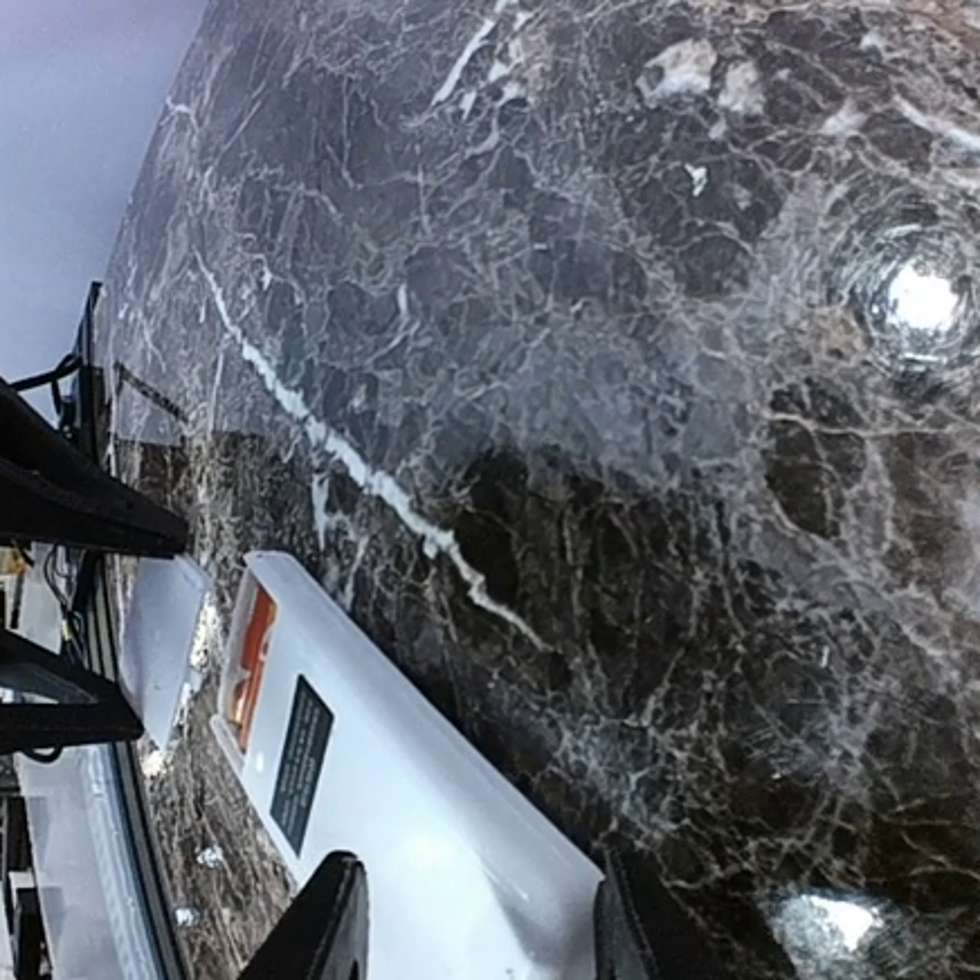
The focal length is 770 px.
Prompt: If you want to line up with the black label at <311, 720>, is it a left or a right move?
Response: Left!

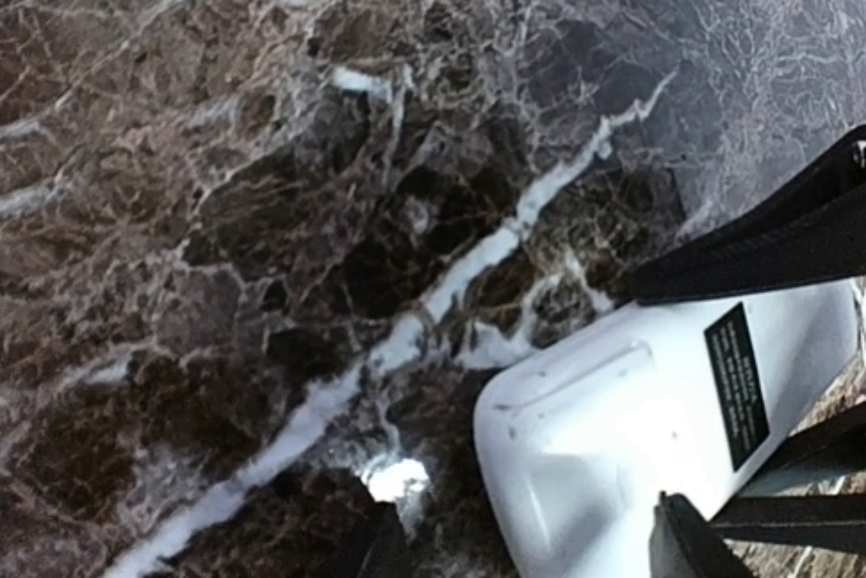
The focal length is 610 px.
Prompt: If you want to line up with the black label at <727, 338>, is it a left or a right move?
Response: Right!

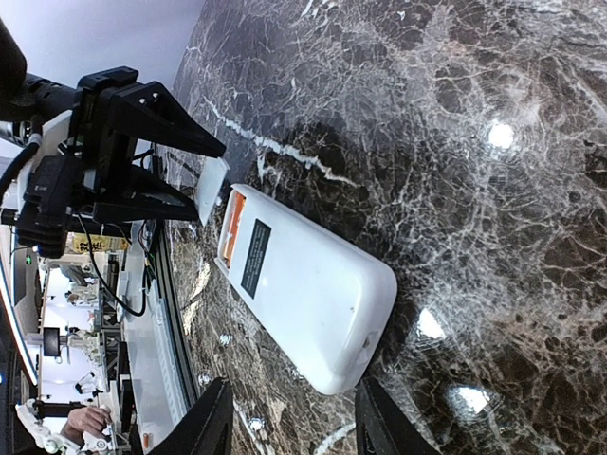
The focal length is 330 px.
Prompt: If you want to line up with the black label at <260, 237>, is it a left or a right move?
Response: Left!

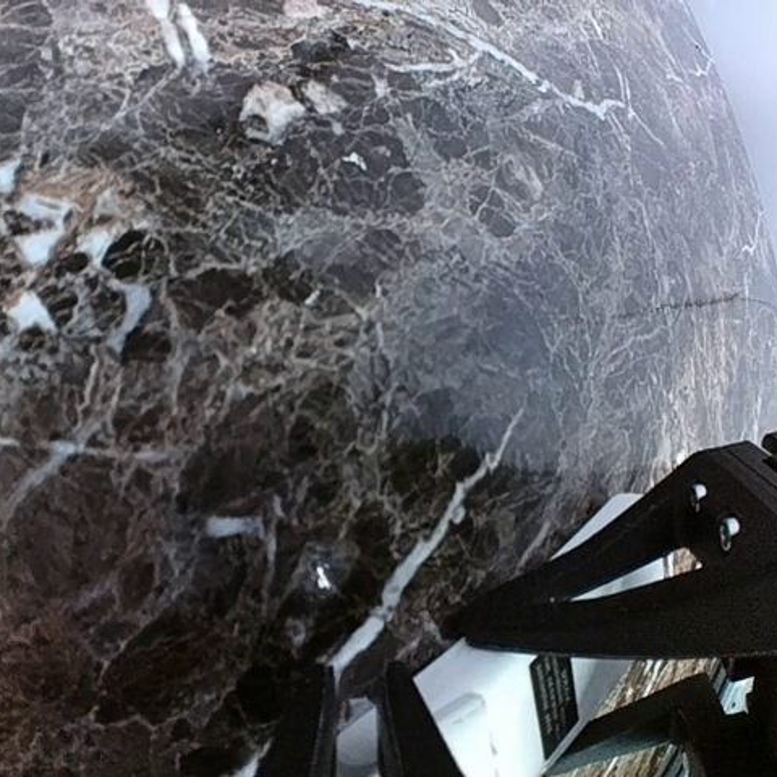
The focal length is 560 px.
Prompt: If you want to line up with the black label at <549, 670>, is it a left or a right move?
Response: Right!

